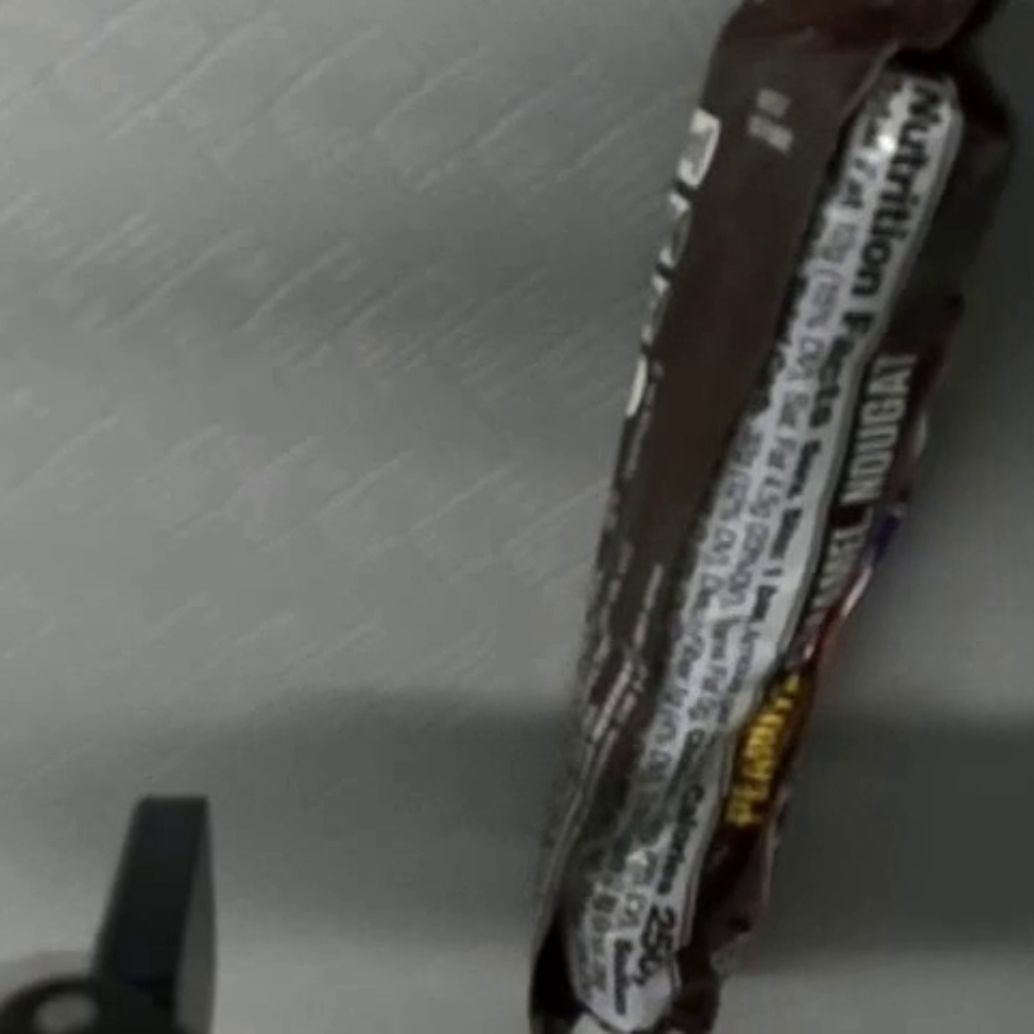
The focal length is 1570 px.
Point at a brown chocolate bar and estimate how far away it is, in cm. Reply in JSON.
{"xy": [844, 159], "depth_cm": 14.1}
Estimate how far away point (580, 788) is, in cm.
19.0
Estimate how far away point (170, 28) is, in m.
0.168
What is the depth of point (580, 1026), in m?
0.200
